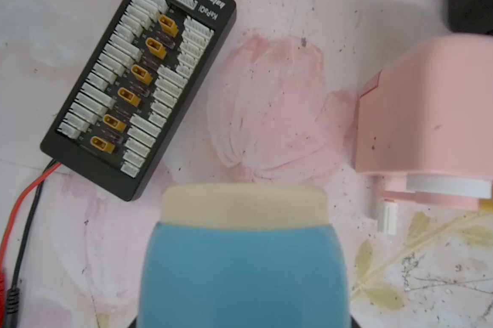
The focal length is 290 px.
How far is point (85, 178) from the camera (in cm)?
18.1
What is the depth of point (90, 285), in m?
0.196
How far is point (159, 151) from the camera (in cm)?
18.7
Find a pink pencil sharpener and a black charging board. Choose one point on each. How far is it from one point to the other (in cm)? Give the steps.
Pink pencil sharpener: pixel (447, 105), depth: about 12.8 cm
Black charging board: pixel (101, 151), depth: about 18.6 cm
Difference in the image plane: about 18.4 cm
Depth difference = 18.6 - 12.8 = 5.8 cm
Distance = sqrt(difference in the image plane^2 + depth difference^2) = sqrt(18.4^2 + 5.8^2) = 19.3 cm
